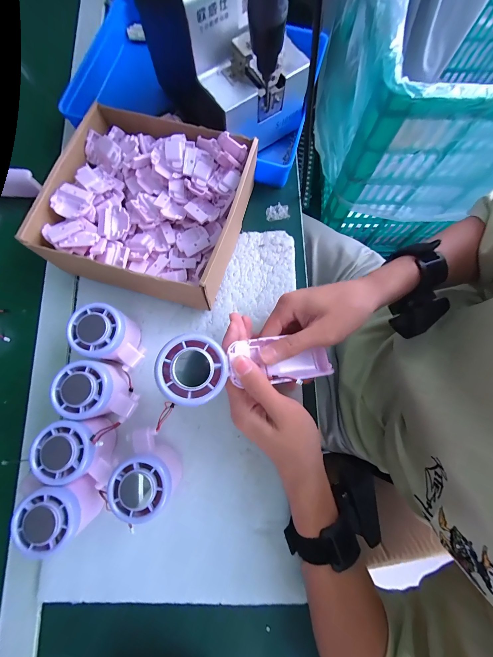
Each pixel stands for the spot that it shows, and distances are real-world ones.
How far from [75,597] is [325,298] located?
385mm

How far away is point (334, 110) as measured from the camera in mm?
486

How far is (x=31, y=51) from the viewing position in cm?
86.5

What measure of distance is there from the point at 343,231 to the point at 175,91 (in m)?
0.442

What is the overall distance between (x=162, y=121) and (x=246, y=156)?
0.107 meters

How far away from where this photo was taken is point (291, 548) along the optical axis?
0.240 m

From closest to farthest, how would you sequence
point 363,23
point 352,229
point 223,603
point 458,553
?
point 458,553 < point 223,603 < point 363,23 < point 352,229

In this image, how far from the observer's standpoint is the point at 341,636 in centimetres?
21.5

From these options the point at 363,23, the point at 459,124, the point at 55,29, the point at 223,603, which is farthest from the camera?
the point at 55,29

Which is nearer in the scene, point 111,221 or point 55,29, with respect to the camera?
point 111,221

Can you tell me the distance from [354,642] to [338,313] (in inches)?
10.68

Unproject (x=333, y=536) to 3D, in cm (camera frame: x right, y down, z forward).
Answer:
(7.6, 18.2, 22.6)

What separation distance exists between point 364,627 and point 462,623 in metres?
0.074

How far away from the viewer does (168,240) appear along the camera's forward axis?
309 millimetres

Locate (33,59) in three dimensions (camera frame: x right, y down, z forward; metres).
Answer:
(-0.722, -0.913, 0.878)

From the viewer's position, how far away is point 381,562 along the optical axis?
0.345 metres

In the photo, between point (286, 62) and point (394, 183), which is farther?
point (394, 183)

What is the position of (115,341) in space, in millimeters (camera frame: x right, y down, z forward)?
(-133, 13, 264)

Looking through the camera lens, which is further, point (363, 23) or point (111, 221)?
point (363, 23)

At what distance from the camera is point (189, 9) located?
241 mm

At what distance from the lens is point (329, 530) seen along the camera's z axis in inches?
9.01

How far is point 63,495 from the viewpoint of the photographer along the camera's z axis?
0.232 metres

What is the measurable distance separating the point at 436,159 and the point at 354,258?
0.184m
